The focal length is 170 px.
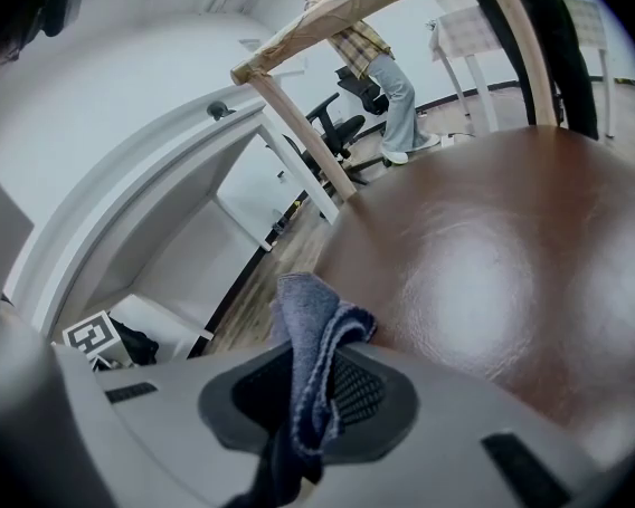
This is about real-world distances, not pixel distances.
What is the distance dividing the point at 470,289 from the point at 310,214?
1.476 meters

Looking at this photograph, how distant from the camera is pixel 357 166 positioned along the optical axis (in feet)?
4.009

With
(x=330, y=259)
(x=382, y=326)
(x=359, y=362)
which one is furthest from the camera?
(x=330, y=259)

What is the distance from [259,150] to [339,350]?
190.4 centimetres

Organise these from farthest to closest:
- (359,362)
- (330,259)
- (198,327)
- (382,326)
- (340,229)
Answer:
1. (198,327)
2. (340,229)
3. (330,259)
4. (382,326)
5. (359,362)

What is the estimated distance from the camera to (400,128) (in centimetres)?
90.6

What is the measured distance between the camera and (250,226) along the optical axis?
1.461 m

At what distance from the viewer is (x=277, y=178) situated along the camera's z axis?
5.496 ft

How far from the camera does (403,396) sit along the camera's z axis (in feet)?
0.145

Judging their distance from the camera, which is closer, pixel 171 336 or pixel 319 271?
pixel 319 271

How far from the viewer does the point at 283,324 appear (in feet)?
0.302

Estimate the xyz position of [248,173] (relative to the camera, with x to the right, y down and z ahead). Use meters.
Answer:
(-0.640, -0.755, 1.445)

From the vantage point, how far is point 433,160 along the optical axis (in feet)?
0.592

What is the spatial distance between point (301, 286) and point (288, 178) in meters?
1.904

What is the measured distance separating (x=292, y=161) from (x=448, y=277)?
68.0 cm

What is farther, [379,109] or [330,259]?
[379,109]

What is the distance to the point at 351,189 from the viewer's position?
0.262 m

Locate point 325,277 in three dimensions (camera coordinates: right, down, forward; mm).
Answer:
(8, 24, 171)

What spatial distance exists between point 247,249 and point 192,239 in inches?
18.14

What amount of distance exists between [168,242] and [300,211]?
1.208 m

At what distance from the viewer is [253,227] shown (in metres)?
1.480

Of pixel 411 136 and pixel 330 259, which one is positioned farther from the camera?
pixel 411 136

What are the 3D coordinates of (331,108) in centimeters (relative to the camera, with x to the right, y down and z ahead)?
(21.5, -223.3, 215.4)
